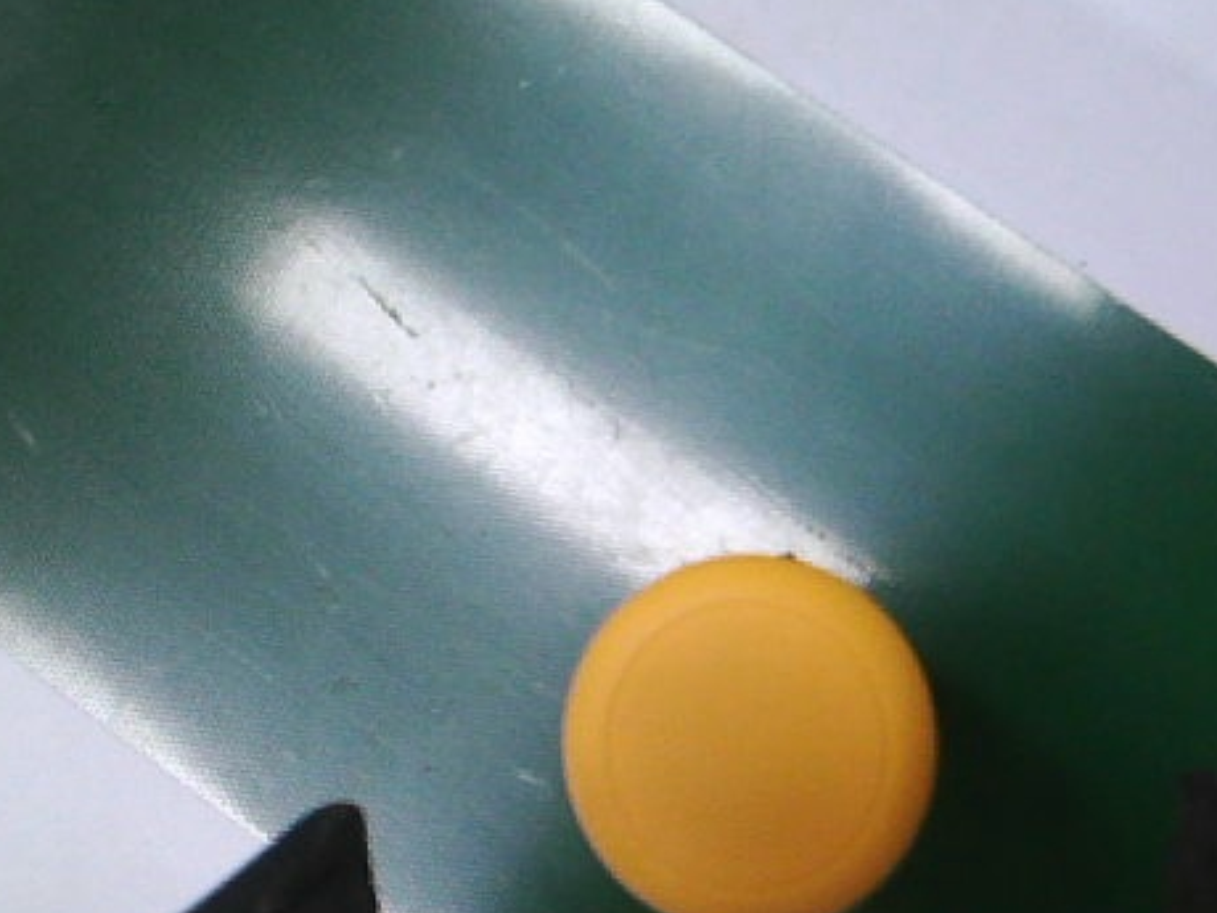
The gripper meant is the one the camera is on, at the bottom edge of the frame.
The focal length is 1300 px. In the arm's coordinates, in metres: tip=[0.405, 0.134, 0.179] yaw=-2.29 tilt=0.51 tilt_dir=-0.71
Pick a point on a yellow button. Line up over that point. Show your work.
Yellow button: at (750, 713)
Where the gripper would land: (794, 864)
Offset right in the image: about -0.004 m
Offset up in the image: about 0.017 m
Image right, in the arm's axes = (cos(yaw), sin(yaw)) = (cos(-2.29), sin(-2.29)) = (-0.659, -0.752)
Image up, in the arm's axes = (-sin(yaw), cos(yaw)) = (0.752, -0.659)
Move = offset right * image right + offset up * image up = -0.004 * (-0.659, -0.752) + 0.017 * (0.752, -0.659) = (0.015, -0.008) m
Target = tip + move = (0.405, 0.134) + (0.015, -0.008) = (0.420, 0.126) m
Distance to move = sqrt(0.015^2 + (-0.008)^2) = 0.017 m
Lined up to begin with (within 0.02 m)? 0.017 < 0.02, so yes
